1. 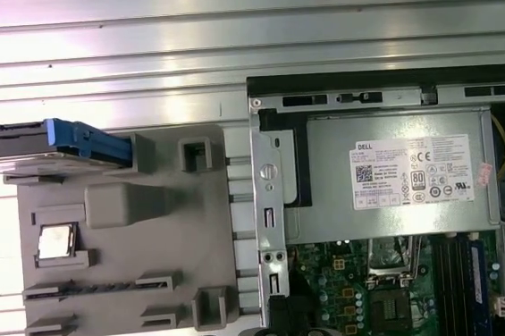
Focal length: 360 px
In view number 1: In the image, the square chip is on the right.
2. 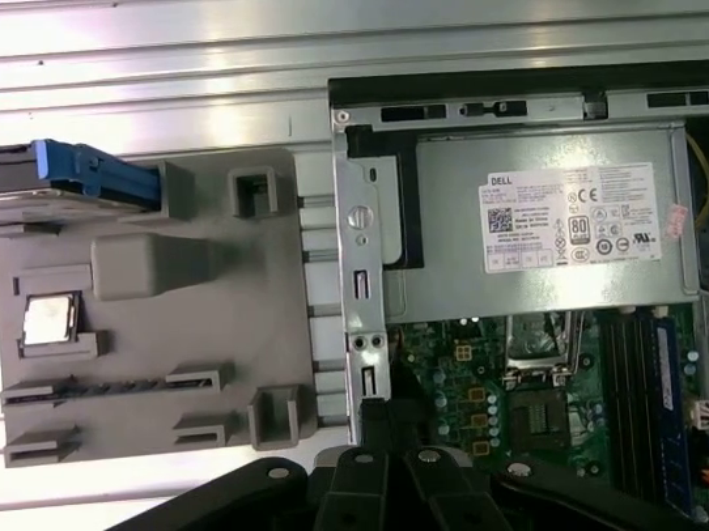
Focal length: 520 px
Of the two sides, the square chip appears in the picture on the right.
